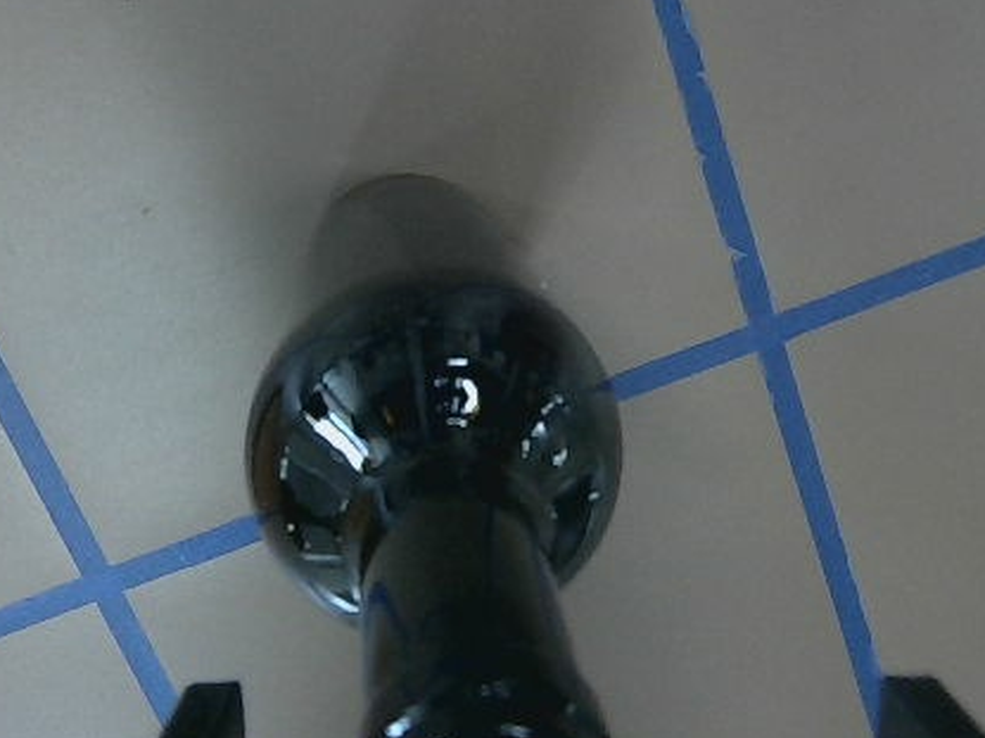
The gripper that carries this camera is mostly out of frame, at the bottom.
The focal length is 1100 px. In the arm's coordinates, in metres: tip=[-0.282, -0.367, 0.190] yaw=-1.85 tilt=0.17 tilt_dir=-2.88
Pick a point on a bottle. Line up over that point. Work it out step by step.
Bottle: at (433, 433)
Going straight down, the gripper lands at: (455, 334)
Gap right in the image ≈ -0.015 m
Gap up in the image ≈ 0.030 m (as if seen from straight overhead; perspective puts the point's pixel below the landing spot)
Image right, in the arm's axes = (cos(yaw), sin(yaw)) = (cos(-1.85), sin(-1.85)) = (-0.276, -0.961)
Image up, in the arm's axes = (-sin(yaw), cos(yaw)) = (0.961, -0.276)
Move = gap right * image right + gap up * image up = -0.015 * (-0.276, -0.961) + 0.030 * (0.961, -0.276) = (0.033, 0.006) m
Goal = tip + move = (-0.282, -0.367) + (0.033, 0.006) = (-0.249, -0.361) m
Length of the move = sqrt(0.033^2 + 0.006^2) = 0.034 m
Lined up before the move (within 0.02 m)? 0.034 >= 0.02, so no
